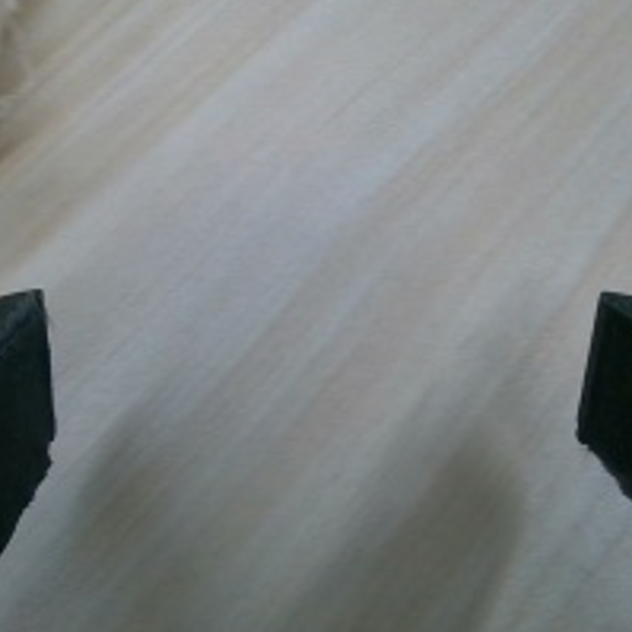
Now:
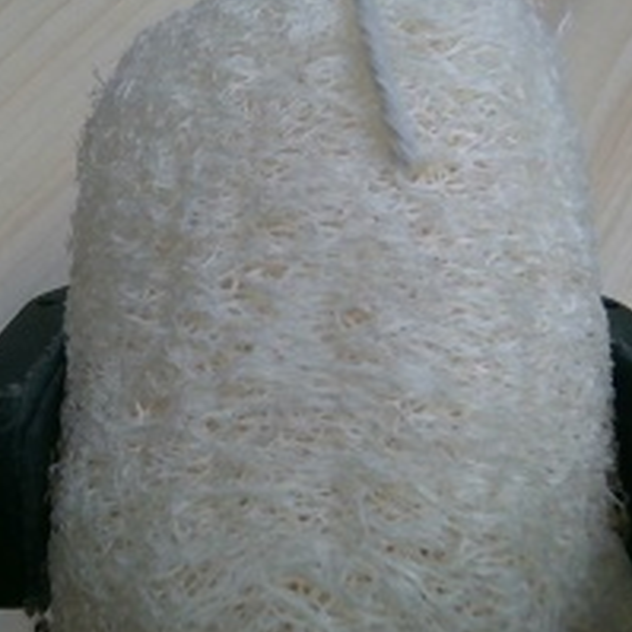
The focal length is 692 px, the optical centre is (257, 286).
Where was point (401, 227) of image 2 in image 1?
out of view
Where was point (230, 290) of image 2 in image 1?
out of view
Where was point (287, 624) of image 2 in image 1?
out of view
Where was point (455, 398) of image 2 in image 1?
out of view
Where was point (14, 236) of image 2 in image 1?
out of view
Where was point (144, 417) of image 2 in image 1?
out of view
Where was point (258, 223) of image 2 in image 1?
out of view
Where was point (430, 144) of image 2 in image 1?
out of view
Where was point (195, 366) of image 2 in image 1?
out of view
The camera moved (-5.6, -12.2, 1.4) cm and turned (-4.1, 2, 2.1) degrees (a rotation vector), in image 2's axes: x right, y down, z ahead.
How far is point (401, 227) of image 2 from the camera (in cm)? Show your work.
In image 1: out of view, so can't triangulate
Depth by eye ≈ 5.5 cm
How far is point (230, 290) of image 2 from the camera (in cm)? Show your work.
In image 1: out of view, so can't triangulate
Depth by eye ≈ 5.5 cm
